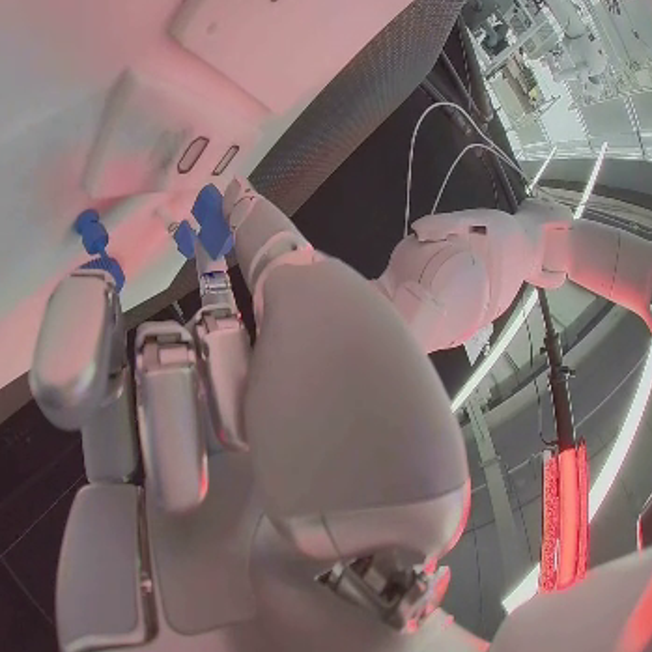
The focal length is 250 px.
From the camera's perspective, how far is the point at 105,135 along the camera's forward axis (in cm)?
5.9

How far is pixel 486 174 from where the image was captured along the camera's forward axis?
1.886 ft

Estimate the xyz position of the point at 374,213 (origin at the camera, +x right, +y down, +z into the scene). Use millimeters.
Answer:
(140, -243, 664)

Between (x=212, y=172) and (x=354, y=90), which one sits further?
(x=354, y=90)

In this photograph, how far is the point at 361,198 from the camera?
64.5 centimetres

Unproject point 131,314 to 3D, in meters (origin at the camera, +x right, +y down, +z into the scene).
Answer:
(-0.242, -0.006, 0.253)

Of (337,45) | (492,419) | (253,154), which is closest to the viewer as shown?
(337,45)

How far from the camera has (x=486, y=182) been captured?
581 mm

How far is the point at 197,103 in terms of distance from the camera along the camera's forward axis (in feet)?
0.288

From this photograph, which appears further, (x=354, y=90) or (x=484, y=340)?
(x=484, y=340)

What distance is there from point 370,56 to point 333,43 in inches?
3.73

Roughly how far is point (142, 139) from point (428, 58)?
18.67 inches

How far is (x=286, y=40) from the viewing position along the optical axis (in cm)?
9.4

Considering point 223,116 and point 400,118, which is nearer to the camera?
point 223,116

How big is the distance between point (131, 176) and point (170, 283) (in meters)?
0.237

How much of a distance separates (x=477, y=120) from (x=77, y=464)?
1.304m

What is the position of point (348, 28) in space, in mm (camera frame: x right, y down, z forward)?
(24, -159, 124)

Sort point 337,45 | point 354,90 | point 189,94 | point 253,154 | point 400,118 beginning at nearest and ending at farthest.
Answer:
point 189,94
point 337,45
point 253,154
point 354,90
point 400,118

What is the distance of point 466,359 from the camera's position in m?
1.181

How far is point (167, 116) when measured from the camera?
78 mm

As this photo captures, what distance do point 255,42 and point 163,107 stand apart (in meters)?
0.049

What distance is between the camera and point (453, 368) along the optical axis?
1175 mm
